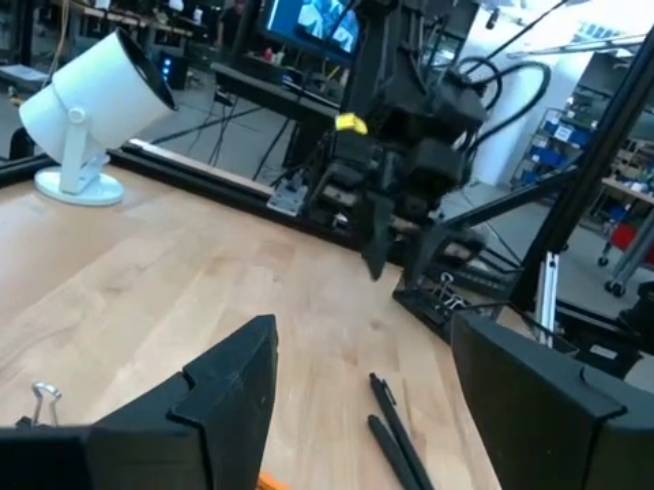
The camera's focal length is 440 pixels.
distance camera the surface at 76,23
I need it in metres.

4.054 metres.

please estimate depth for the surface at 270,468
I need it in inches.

11.4 inches.

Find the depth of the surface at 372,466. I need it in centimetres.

32.1 centimetres.

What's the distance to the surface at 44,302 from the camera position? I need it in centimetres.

35.7 centimetres.

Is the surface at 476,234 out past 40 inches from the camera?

Nope.

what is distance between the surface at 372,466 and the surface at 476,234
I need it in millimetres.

251 millimetres.

